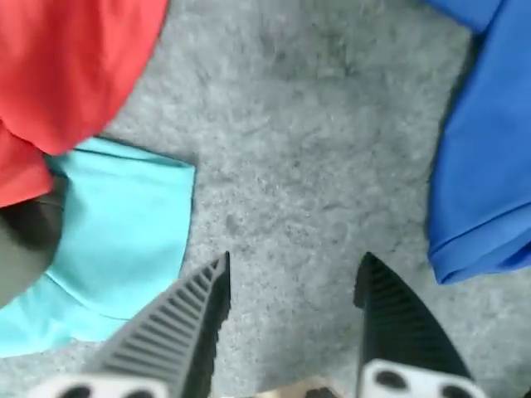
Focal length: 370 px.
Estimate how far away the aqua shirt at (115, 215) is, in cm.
21.6
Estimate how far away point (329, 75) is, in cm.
19.9
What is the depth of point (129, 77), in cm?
18.8
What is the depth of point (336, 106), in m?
0.204
